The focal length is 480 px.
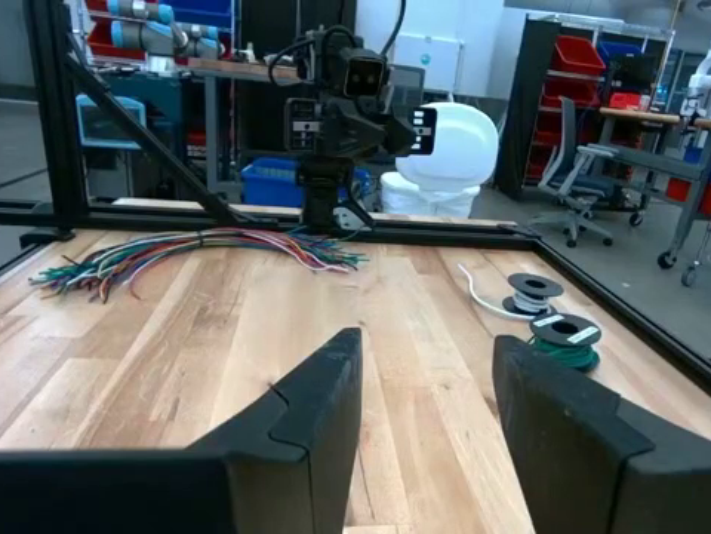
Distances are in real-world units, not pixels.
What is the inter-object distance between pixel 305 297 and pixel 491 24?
473.5 cm

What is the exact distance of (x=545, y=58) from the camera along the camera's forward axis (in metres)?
4.027

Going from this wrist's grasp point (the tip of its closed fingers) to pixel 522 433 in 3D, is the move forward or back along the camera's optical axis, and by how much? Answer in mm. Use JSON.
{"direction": "back", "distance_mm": 22}

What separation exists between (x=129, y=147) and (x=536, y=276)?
2401 mm

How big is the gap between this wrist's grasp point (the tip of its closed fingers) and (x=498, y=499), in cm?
25.1

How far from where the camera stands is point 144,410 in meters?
0.367

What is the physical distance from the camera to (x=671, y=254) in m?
3.169

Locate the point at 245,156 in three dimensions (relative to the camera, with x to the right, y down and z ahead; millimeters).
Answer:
(-703, -709, 3141)

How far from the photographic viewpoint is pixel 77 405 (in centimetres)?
36.6

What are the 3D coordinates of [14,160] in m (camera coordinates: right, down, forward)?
(-2.801, -0.871, 4.113)

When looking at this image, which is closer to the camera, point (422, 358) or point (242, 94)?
point (422, 358)

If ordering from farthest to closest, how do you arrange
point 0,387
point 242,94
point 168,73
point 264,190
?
point 242,94
point 168,73
point 264,190
point 0,387

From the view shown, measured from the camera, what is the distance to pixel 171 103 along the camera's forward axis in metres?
2.407

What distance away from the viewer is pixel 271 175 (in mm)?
2182

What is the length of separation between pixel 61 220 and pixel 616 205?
4.395 meters

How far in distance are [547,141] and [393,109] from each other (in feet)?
13.796

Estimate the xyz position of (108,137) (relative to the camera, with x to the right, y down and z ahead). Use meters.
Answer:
(-1.190, -0.628, 2.399)

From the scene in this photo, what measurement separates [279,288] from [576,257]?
313.6 cm

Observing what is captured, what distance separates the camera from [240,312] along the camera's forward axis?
524 millimetres

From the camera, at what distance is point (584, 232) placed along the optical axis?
151.43 inches

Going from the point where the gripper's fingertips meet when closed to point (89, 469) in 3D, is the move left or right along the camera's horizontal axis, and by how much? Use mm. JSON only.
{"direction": "left", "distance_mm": 37}

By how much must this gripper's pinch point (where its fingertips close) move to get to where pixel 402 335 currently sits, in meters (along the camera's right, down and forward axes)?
(0.032, 0.053, 0.392)

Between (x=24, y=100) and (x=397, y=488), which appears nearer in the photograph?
(x=397, y=488)

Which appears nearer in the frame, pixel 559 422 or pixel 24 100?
pixel 559 422

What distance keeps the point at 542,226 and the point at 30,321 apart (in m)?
3.798

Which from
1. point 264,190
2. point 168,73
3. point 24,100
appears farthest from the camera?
point 24,100

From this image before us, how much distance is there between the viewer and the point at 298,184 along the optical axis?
74.1 centimetres
